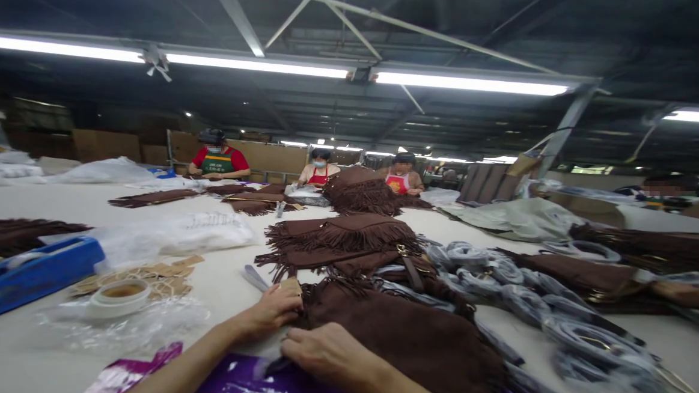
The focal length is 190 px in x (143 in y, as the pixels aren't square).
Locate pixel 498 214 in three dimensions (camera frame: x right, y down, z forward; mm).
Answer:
(867, 141, 1288)

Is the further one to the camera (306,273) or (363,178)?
(363,178)

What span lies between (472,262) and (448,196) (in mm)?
1231

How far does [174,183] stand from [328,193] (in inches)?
43.79

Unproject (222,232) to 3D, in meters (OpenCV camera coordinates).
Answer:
(-0.407, 0.153, 0.548)

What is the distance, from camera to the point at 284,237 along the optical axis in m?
0.653

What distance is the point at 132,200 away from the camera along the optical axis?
30.68 inches

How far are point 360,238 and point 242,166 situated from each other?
1.806 meters

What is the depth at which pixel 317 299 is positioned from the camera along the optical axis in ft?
1.323

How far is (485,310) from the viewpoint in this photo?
47.9 cm

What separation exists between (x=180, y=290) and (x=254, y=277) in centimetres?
15.2

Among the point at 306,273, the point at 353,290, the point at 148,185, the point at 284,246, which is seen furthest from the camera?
the point at 148,185

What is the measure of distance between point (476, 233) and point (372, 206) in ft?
1.714

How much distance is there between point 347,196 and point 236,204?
2.085 ft

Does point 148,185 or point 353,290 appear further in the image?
point 148,185

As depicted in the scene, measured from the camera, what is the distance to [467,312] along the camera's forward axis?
439 millimetres

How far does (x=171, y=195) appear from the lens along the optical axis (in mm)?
897

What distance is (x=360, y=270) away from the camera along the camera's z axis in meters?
0.515

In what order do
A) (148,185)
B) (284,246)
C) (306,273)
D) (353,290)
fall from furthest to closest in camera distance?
(148,185)
(284,246)
(306,273)
(353,290)

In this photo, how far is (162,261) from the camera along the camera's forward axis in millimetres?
430

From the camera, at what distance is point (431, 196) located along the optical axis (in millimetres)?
1686

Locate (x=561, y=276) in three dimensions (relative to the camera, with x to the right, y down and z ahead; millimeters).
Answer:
(590, 299, 645)
